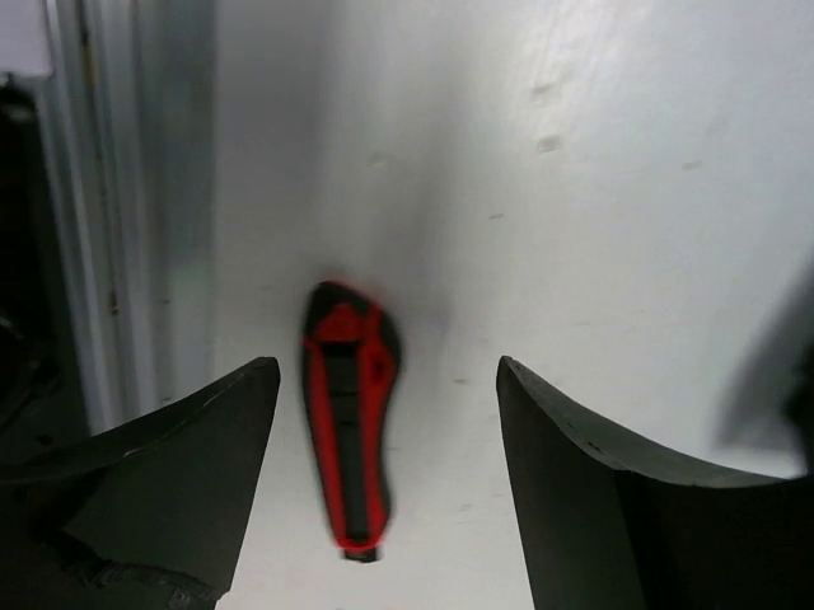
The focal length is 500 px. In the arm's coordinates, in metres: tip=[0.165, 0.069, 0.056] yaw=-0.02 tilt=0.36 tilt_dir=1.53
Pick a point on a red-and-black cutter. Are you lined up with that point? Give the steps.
Red-and-black cutter: pixel (351, 352)
Where the gripper would land: (390, 290)
Error right in the image ≈ -0.015 m
Error up in the image ≈ -0.018 m
Image right, in the arm's axes = (cos(yaw), sin(yaw)) = (cos(-0.02), sin(-0.02)) = (1.000, -0.020)
Image up, in the arm's axes = (-sin(yaw), cos(yaw)) = (0.020, 1.000)
Move = error right * image right + error up * image up = -0.015 * (1.000, -0.020) + (-0.018) * (0.020, 1.000) = (-0.015, -0.018) m
Target = tip + move = (0.165, 0.069) + (-0.015, -0.018) = (0.150, 0.051) m
Distance to move = sqrt((-0.015)^2 + (-0.018)^2) = 0.023 m
Lined up (within 0.02 m)? 0.023 >= 0.02, so no
